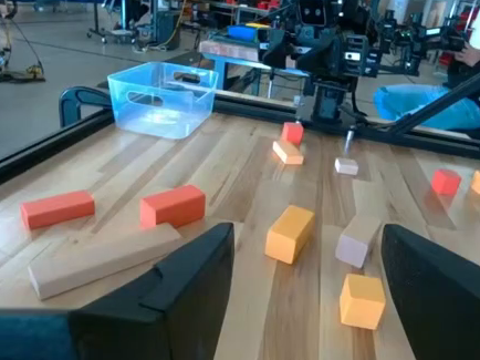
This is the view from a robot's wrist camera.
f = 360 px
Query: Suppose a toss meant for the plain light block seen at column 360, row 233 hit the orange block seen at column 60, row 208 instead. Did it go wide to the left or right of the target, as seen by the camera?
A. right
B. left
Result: B
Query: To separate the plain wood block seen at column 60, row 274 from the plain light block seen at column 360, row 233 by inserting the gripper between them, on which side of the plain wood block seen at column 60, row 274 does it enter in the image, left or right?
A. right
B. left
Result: A
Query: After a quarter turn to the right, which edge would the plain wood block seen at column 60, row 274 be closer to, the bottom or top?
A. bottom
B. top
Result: B
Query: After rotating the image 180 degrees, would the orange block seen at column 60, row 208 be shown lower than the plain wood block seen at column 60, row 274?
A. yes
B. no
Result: A
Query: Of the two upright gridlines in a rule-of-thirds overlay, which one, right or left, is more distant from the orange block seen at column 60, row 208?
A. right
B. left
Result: A
